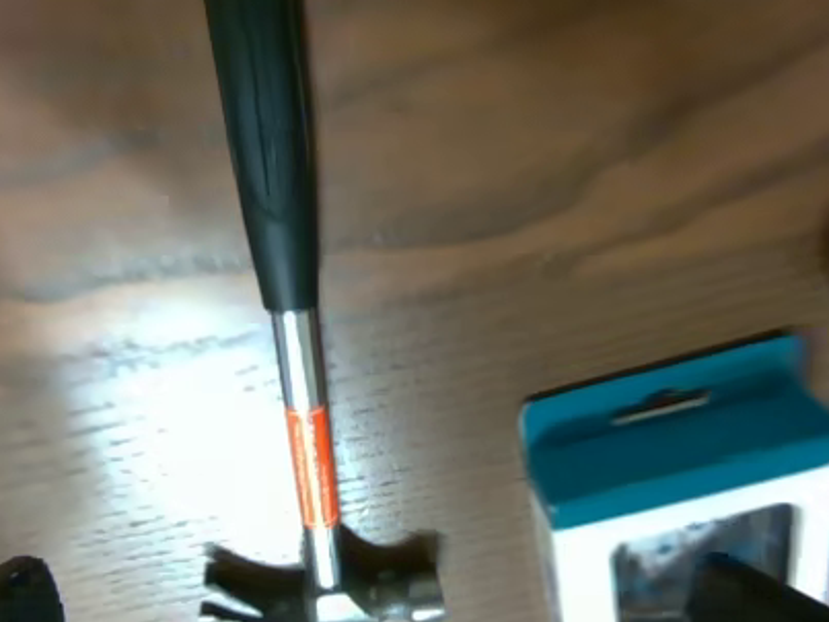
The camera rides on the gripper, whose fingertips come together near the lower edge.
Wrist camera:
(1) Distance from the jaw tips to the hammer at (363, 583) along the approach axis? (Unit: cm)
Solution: 7.2 cm
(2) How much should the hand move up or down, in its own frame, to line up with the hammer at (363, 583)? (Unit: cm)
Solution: down 6.1 cm
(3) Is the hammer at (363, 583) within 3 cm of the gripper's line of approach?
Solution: no
